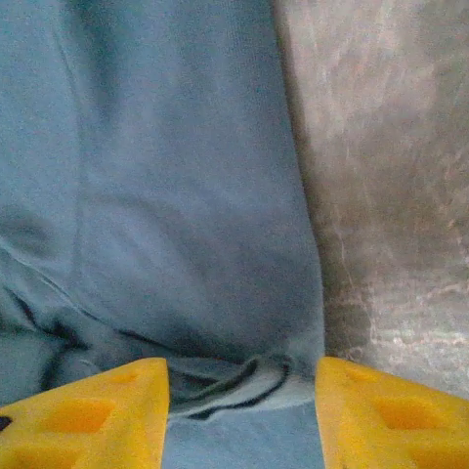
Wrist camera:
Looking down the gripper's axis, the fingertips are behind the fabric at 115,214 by 68 mm.
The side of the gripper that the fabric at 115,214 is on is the left.
